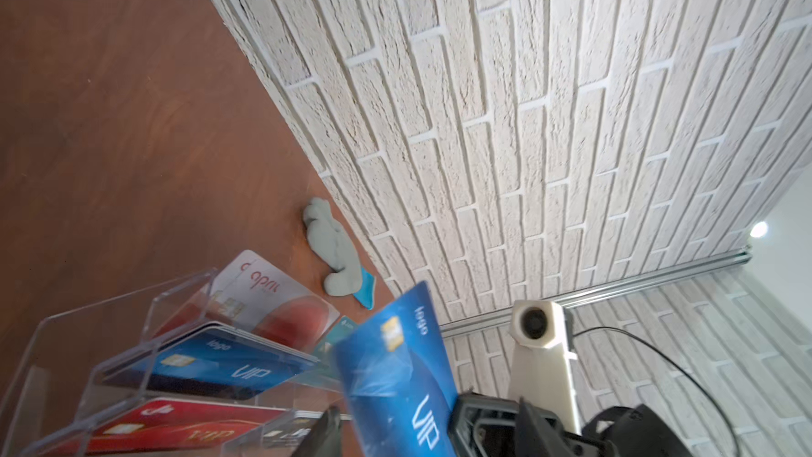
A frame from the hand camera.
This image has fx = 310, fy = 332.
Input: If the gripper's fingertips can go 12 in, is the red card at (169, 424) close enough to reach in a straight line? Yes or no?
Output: yes
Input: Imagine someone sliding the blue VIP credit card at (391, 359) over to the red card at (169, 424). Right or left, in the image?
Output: left
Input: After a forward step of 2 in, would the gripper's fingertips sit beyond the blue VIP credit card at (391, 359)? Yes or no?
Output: yes
